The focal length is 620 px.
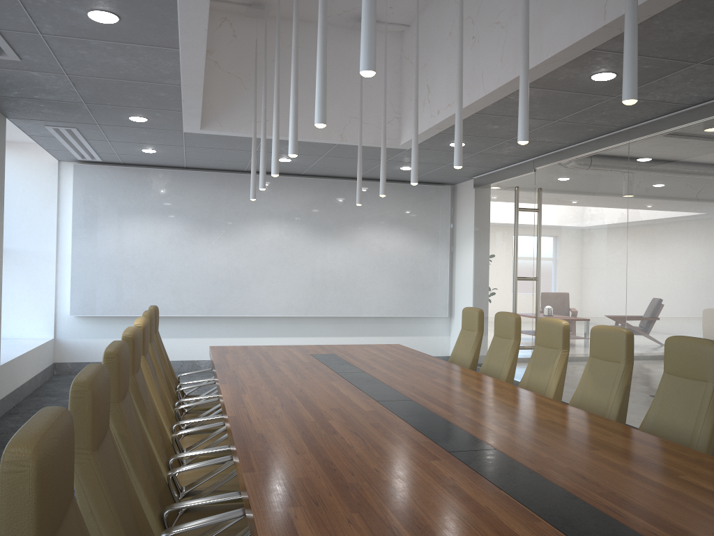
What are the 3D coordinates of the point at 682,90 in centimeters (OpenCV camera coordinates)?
(298, -163, 566)

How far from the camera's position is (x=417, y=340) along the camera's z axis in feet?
38.6

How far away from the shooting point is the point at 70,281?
1018 centimetres

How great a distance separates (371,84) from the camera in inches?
323

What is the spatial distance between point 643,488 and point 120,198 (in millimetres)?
9390

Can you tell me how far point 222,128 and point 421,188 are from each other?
15.9ft

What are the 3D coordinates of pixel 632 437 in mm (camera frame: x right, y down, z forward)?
(1521, 936, 3411)

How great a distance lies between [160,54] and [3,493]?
14.3ft

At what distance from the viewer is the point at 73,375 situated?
1013 centimetres

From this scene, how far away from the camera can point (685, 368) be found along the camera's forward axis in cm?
396

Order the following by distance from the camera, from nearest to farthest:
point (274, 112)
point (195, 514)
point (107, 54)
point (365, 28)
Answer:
point (365, 28), point (195, 514), point (107, 54), point (274, 112)

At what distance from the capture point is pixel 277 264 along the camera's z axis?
10.9m

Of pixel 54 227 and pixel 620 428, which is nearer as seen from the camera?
pixel 620 428

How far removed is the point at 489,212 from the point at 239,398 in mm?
7106

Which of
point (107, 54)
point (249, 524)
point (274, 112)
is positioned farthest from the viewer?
point (274, 112)

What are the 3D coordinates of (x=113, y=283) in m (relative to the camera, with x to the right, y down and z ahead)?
(-4.00, 0.26, 10.16)

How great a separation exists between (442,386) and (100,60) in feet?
12.8

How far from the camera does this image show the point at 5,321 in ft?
32.5

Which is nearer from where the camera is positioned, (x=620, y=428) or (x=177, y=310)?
(x=620, y=428)

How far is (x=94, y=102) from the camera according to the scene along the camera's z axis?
6483mm

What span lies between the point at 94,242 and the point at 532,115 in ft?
23.5

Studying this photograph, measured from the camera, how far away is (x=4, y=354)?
26.5ft
